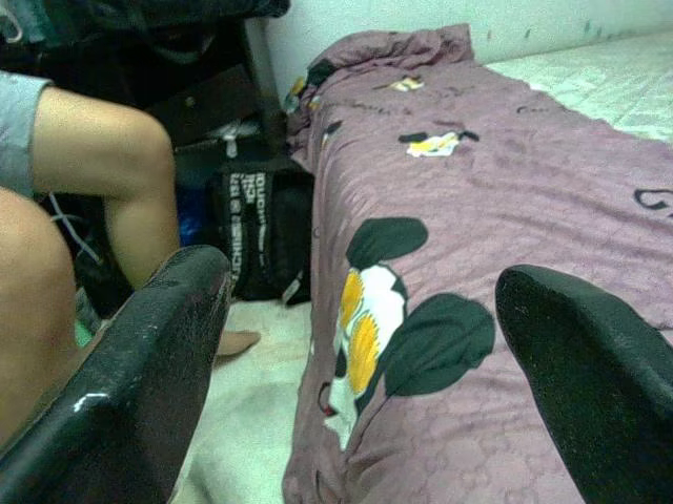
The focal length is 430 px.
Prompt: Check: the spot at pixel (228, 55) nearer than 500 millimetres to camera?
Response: No

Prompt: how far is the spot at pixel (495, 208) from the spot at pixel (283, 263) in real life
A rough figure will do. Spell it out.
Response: Six hundred sixty-three millimetres

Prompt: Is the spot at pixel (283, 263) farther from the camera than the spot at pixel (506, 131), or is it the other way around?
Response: The spot at pixel (283, 263)

